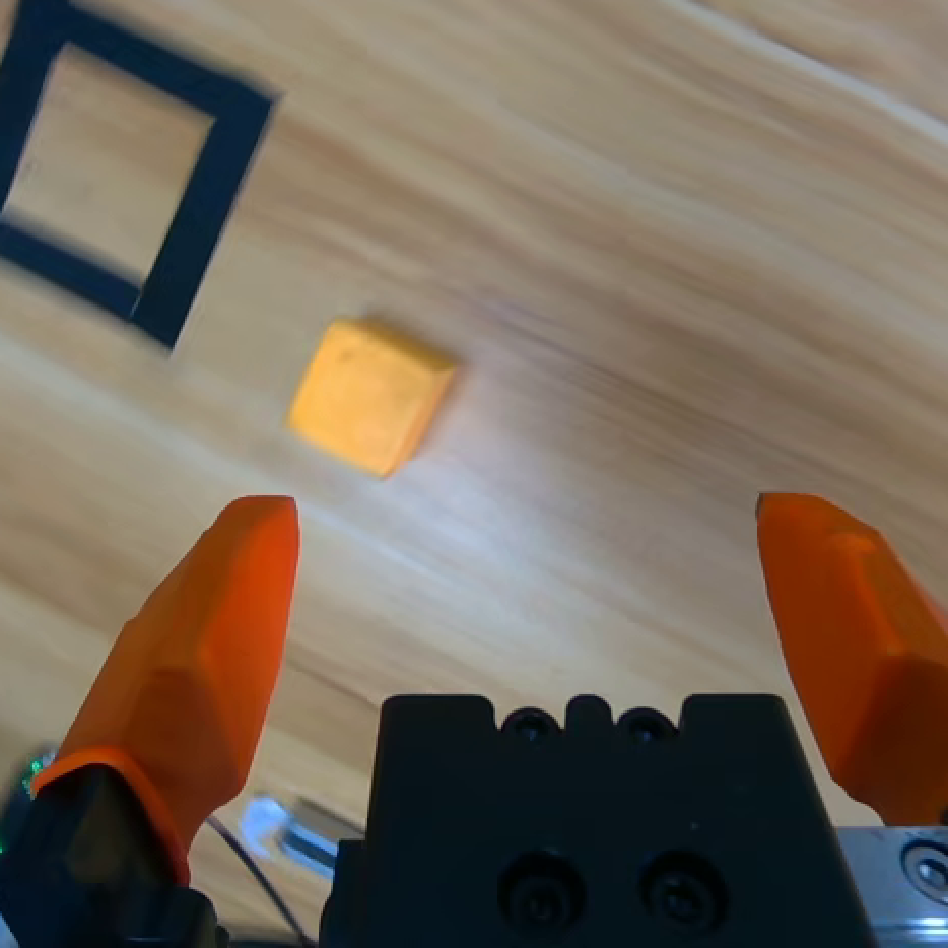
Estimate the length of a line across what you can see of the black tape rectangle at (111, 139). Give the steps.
Real size ≈ 9.7 cm
Edge pixels: (43, 277), (160, 42)
Size in pixels = √((160 - 43)² + (277 - 42)²) = 263 px
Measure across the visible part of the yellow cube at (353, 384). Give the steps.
Real size ≈ 4.7 cm
Edge pixels: (308, 362), (432, 424)
Size in pixels = √((432 - 308)² + (424 - 362)²) = 139 px
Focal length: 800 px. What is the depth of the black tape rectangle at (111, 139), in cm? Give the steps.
Depth = focal length · real size / size in pixels = 800 · 9.7 / 263 = 29.5 cm
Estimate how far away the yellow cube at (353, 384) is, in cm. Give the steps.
Depth = focal length · real size / size in pixels = 800 · 4.7 / 139 = 27.1 cm
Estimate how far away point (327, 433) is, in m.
0.270
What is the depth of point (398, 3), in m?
0.271
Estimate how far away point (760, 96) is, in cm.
26.4
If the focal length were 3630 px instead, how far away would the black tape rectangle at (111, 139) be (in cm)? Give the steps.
Depth = focal length · real size / size in pixels = 3630 · 9.7 / 263 = 133.9 cm
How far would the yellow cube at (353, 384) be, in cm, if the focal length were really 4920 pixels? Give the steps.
Depth = focal length · real size / size in pixels = 4920 · 4.7 / 139 = 166.4 cm
